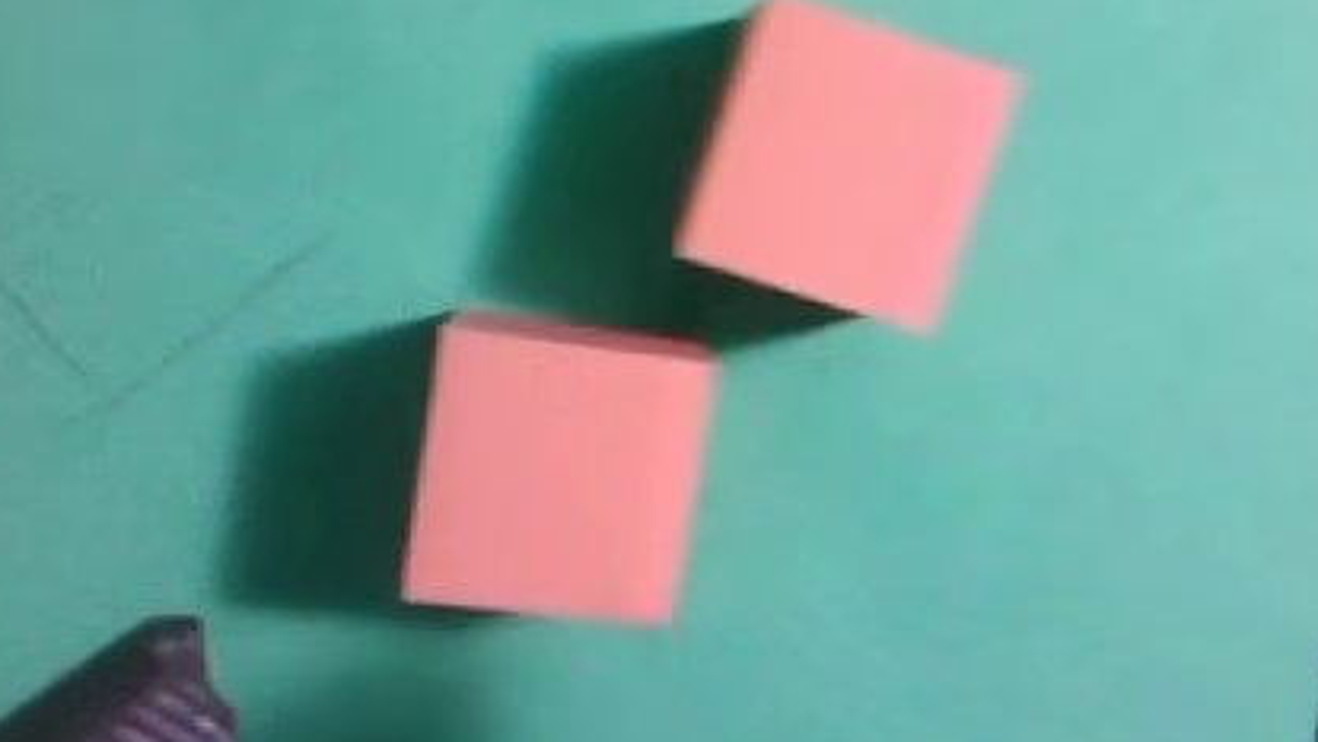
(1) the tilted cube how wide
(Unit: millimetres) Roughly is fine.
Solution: 30 mm
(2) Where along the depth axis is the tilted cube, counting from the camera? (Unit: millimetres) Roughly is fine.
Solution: 170 mm
